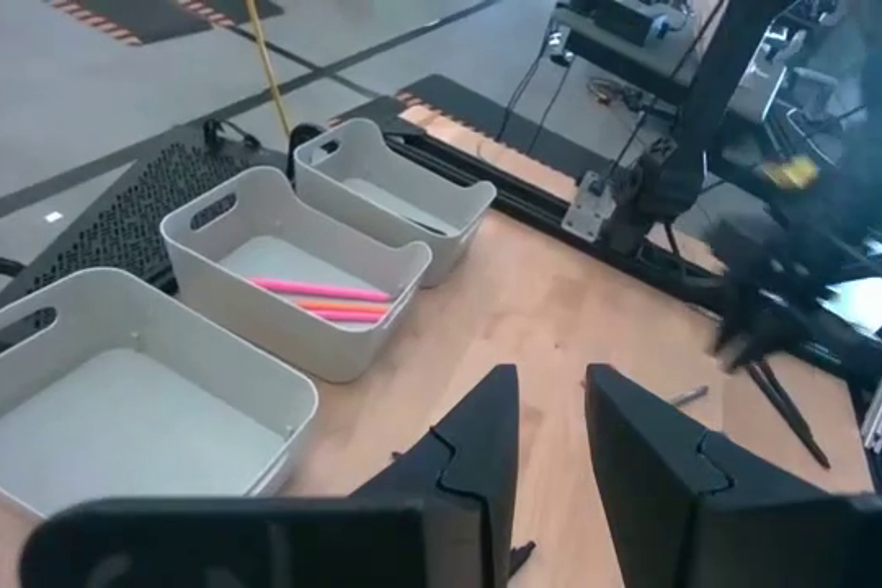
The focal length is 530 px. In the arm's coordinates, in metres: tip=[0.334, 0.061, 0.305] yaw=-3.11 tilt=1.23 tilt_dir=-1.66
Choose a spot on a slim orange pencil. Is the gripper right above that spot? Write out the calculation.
Slim orange pencil: pixel (350, 304)
Where the gripper would land: below the picture
Gap right in the picture ~ -0.071 m
Gap up in the picture ~ 0.317 m
Picture right, in the arm's axes = (cos(yaw), sin(yaw)) = (cos(-3.11), sin(-3.11)) = (-1.000, -0.032)
Picture up, in the arm's axes = (-sin(yaw), cos(yaw)) = (0.032, -1.000)
Move = gap right * picture right + gap up * picture up = -0.071 * (-1.000, -0.032) + 0.317 * (0.032, -1.000) = (0.081, -0.315) m
New position = tip + move = (0.334, 0.061) + (0.081, -0.315) = (0.415, -0.254) m
Distance to move = sqrt(0.081**2 + (-0.315)**2) = 0.325 m
Lined up (within 0.02 m)? 0.325 >= 0.02, so no
